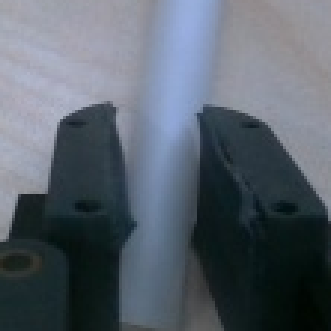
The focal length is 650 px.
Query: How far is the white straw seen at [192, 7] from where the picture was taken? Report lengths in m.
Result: 0.113 m
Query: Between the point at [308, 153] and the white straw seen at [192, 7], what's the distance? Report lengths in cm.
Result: 3.5 cm
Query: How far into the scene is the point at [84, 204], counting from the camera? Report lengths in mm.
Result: 76 mm
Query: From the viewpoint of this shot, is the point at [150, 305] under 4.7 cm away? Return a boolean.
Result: false
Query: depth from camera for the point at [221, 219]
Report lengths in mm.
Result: 85 mm
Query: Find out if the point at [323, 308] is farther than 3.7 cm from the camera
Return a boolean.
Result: true
